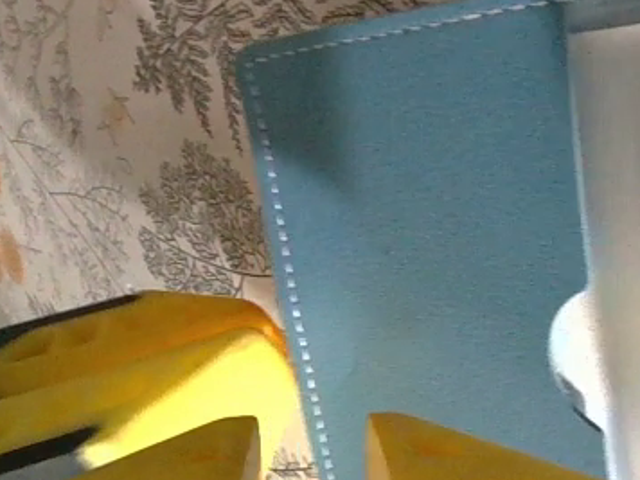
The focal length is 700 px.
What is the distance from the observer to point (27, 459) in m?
0.11

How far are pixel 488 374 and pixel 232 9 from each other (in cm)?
9.8

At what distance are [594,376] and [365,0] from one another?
0.244ft

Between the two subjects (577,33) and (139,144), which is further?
(139,144)

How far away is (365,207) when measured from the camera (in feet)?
0.37

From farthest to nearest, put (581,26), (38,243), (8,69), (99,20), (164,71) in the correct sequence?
(38,243) → (8,69) → (99,20) → (164,71) → (581,26)

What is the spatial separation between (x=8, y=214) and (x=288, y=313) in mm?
241

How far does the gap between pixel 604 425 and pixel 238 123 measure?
0.340 feet

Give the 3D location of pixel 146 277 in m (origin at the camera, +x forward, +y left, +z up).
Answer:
(0.227, 0.056, -0.012)

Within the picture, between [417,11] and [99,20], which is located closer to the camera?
[417,11]

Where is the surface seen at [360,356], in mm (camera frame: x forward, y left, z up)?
(122, -7, -20)

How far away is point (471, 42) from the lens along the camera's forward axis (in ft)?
0.31

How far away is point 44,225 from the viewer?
0.29 m

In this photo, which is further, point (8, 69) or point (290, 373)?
point (8, 69)

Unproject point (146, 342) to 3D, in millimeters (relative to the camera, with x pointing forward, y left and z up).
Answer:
(142, 35, -20)

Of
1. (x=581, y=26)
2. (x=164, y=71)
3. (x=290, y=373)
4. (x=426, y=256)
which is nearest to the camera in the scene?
(x=581, y=26)

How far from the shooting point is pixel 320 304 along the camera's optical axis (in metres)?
0.12

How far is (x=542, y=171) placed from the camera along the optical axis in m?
0.10

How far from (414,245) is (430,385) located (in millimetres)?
23

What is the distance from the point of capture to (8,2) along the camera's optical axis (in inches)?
10.15

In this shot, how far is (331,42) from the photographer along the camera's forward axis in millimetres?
108

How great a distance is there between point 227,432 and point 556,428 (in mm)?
50

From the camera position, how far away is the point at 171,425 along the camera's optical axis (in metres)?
0.12
